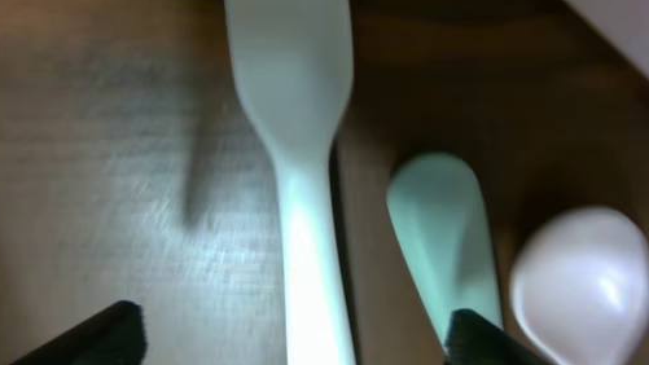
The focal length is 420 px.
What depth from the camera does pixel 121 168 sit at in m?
0.10

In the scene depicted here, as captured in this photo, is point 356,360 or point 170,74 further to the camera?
point 356,360

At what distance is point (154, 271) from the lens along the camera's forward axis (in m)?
0.12

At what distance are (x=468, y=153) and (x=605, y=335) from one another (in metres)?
0.07

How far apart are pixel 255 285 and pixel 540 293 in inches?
3.18

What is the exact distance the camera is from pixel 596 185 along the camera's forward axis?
11.2cm

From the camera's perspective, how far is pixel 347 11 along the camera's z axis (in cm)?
9.2

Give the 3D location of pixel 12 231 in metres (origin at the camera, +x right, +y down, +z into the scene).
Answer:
(-0.088, 0.014, 0.112)

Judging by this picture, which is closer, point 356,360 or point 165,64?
point 165,64

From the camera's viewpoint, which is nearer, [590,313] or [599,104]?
[599,104]

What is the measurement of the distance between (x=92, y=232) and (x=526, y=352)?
0.11m

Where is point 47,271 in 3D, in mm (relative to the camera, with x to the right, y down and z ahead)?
(-82, 26, 118)

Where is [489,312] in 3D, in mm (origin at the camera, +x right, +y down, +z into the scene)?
(46, 37, 123)

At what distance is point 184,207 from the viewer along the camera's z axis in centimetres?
11.1

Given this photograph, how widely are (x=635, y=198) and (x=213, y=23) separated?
4.51 inches

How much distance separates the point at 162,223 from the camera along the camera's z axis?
0.11 meters

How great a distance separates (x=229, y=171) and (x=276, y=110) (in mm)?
21

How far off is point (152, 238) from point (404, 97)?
0.254ft

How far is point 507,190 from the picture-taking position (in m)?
0.11

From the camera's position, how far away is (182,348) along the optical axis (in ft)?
0.43

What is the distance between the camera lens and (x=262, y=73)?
9.6cm
